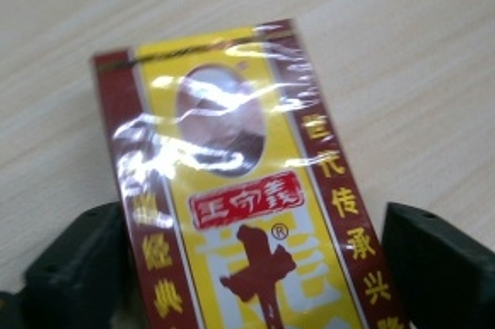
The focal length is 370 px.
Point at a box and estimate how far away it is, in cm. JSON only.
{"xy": [279, 323], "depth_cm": 8.4}
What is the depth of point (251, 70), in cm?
10.1
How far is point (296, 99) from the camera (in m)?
0.099
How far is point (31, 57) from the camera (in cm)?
12.6
